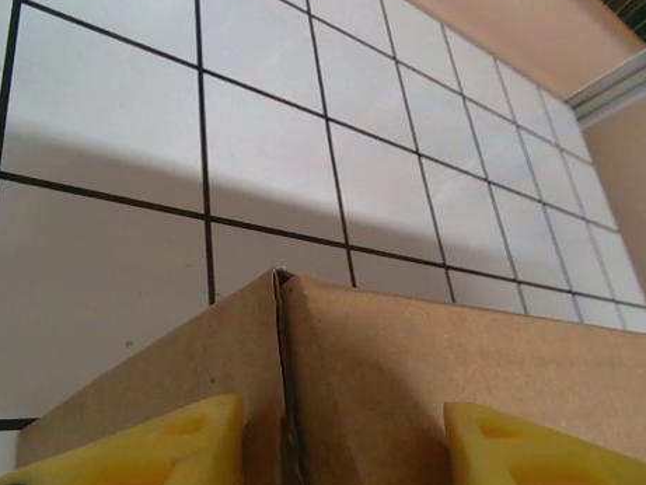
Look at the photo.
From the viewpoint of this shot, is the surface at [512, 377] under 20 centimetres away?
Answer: Yes.
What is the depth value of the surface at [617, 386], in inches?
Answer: 6.2
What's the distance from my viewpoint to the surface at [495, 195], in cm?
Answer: 51.6
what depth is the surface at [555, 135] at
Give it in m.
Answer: 0.688
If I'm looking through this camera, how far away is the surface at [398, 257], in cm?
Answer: 38.3
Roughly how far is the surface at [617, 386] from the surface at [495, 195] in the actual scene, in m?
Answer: 0.378
